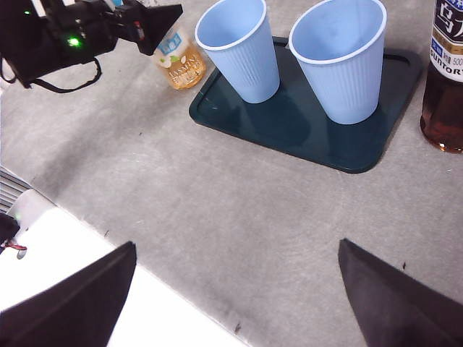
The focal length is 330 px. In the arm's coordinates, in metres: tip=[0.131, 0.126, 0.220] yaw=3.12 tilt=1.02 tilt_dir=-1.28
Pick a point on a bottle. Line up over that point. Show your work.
Bottle: pixel (441, 122)
Going straight down, the gripper lands at: (340, 326)
Error right in the picture ≈ 0.119 m
Error up in the picture ≈ 0.153 m
Picture right, in the arm's axes = (cos(yaw), sin(yaw)) = (cos(3.12), sin(3.12)) = (-1.000, 0.022)
Picture up, in the arm's axes = (-sin(yaw), cos(yaw)) = (-0.022, -1.000)
Move = error right × picture right + error up × picture up = 0.119 × (-1.000, 0.022) + 0.153 × (-0.022, -1.000) = (-0.122, -0.150) m
Target = tip + move = (0.131, 0.126) + (-0.122, -0.150) = (0.009, -0.024) m
Length of the move = √((-0.122)² + (-0.150)²) = 0.193 m
Lined up before the move (within 0.02 m)? 0.193 ≥ 0.02, so no
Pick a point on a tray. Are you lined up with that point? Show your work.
Tray: pixel (290, 123)
Going straight down, the gripper lands at: (340, 326)
Error right in the picture ≈ -0.020 m
Error up in the picture ≈ 0.222 m
Picture right, in the arm's axes = (cos(yaw), sin(yaw)) = (cos(3.12), sin(3.12)) = (-1.000, 0.022)
Picture up, in the arm's axes = (-sin(yaw), cos(yaw)) = (-0.022, -1.000)
Move = error right × picture right + error up × picture up = -0.020 × (-1.000, 0.022) + 0.222 × (-0.022, -1.000) = (0.015, -0.222) m
Target = tip + move = (0.131, 0.126) + (0.015, -0.222) = (0.146, -0.096) m
Length of the move = √(0.015² + (-0.222)²) = 0.223 m
Lined up (within 0.02 m)? 0.223 ≥ 0.02, so no
